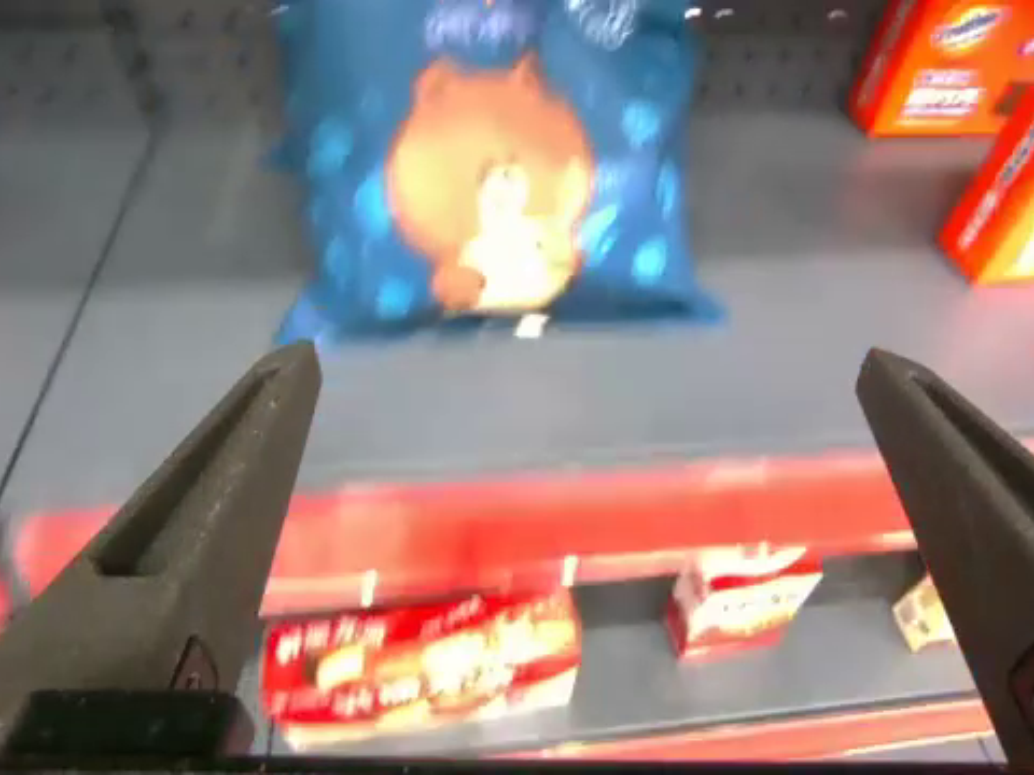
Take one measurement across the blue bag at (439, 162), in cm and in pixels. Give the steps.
Real span ≈ 18.6 cm
Opposite edges: (301, 170), (684, 148)
Span in pixels = √((684 − 301)² + (170 − 148)²) = 384 px
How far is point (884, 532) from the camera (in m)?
0.305
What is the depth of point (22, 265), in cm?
35.9
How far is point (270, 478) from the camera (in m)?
0.100
